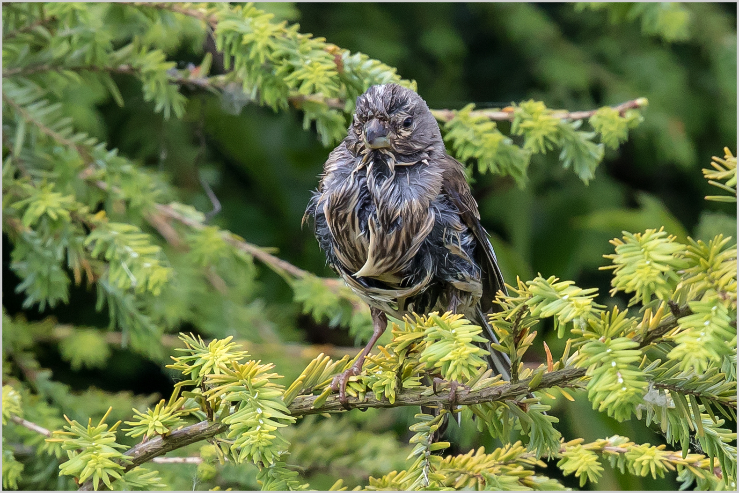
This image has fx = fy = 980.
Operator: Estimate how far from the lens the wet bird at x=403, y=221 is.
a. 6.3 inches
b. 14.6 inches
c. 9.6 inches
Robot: b. 14.6 inches
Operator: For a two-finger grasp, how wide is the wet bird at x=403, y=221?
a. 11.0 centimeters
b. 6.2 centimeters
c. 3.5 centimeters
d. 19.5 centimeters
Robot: b. 6.2 centimeters
